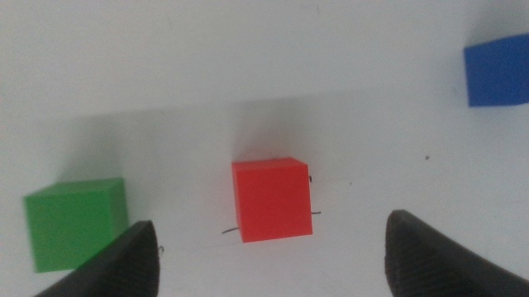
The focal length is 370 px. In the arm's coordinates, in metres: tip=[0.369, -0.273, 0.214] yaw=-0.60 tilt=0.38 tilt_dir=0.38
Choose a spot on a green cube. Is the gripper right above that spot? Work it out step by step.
Green cube: pixel (77, 223)
Where the gripper would land: (221, 178)
Offset right in the picture ~ -0.094 m
Offset up in the picture ~ -0.017 m
Picture right, in the arm's axes = (cos(yaw), sin(yaw)) = (cos(-0.60), sin(-0.60)) = (0.825, -0.565)
Picture up, in the arm's axes = (-sin(yaw), cos(yaw)) = (0.565, 0.825)
Move = offset right * picture right + offset up * picture up = -0.094 * (0.825, -0.565) + (-0.017) * (0.565, 0.825) = (-0.087, 0.039) m
New position = tip + move = (0.369, -0.273) + (-0.087, 0.039) = (0.282, -0.234) m
Length of the move = sqrt((-0.087)**2 + 0.039**2) = 0.095 m
Lined up (within 0.02 m)? 0.095 >= 0.02, so no
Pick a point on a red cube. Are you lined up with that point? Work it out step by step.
Red cube: pixel (272, 198)
Where the gripper would land: (221, 178)
Offset right in the picture ~ 0.026 m
Offset up in the picture ~ -0.006 m
Picture right, in the arm's axes = (cos(yaw), sin(yaw)) = (cos(-0.60), sin(-0.60)) = (0.825, -0.565)
Picture up, in the arm's axes = (-sin(yaw), cos(yaw)) = (0.565, 0.825)
Move = offset right * picture right + offset up * picture up = 0.026 * (0.825, -0.565) + (-0.006) * (0.565, 0.825) = (0.018, -0.020) m
New position = tip + move = (0.369, -0.273) + (0.018, -0.020) = (0.387, -0.293) m
Length of the move = sqrt(0.018**2 + (-0.020)**2) = 0.027 m
Lined up (within 0.02 m)? 0.027 >= 0.02, so no
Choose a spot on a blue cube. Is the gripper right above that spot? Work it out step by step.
Blue cube: pixel (496, 69)
Where the gripper would land: (221, 178)
Offset right in the picture ~ 0.216 m
Offset up in the picture ~ 0.080 m
Picture right, in the arm's axes = (cos(yaw), sin(yaw)) = (cos(-0.60), sin(-0.60)) = (0.825, -0.565)
Picture up, in the arm's axes = (-sin(yaw), cos(yaw)) = (0.565, 0.825)
Move = offset right * picture right + offset up * picture up = 0.216 * (0.825, -0.565) + 0.080 * (0.565, 0.825) = (0.223, -0.056) m
New position = tip + move = (0.369, -0.273) + (0.223, -0.056) = (0.592, -0.329) m
Length of the move = sqrt(0.223**2 + (-0.056)**2) = 0.230 m
Lined up (within 0.02 m)? 0.230 >= 0.02, so no
